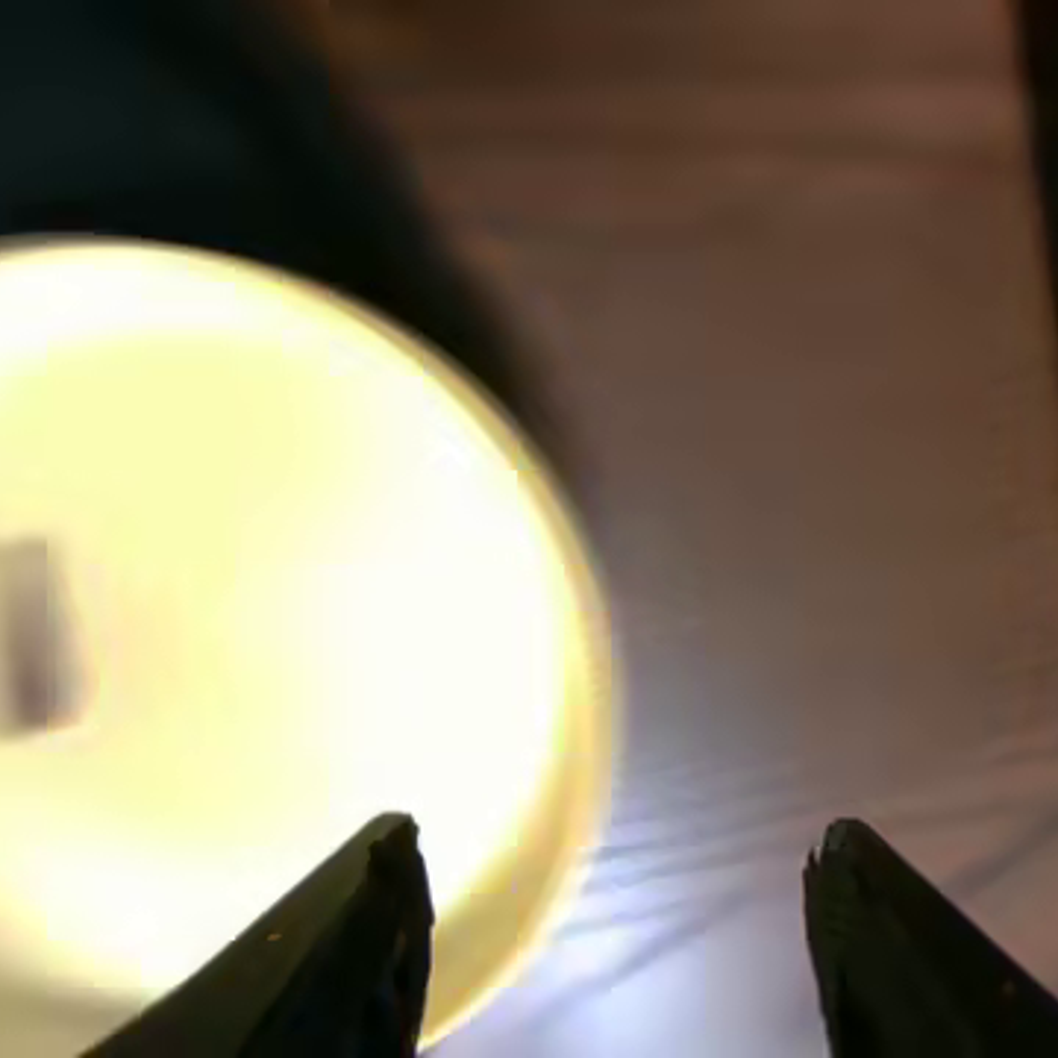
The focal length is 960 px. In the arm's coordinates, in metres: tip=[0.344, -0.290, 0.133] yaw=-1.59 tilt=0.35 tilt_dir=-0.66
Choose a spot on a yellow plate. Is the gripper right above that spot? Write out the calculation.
Yellow plate: at (116, 648)
Where the gripper would land: (502, 593)
Offset right in the image ≈ -0.082 m
Offset up in the image ≈ -0.013 m
Image right, in the arm's axes = (cos(yaw), sin(yaw)) = (cos(-1.59), sin(-1.59)) = (-0.019, -1.000)
Image up, in the arm's axes = (-sin(yaw), cos(yaw)) = (1.000, -0.019)
Move = offset right * image right + offset up * image up = -0.082 * (-0.019, -1.000) + (-0.013) * (1.000, -0.019) = (-0.011, 0.082) m
Goal = tip + move = (0.344, -0.290) + (-0.011, 0.082) = (0.333, -0.208) m
Length of the move = sqrt((-0.011)^2 + 0.082^2) = 0.083 m
Lined up (within 0.02 m)? 0.083 >= 0.02, so no
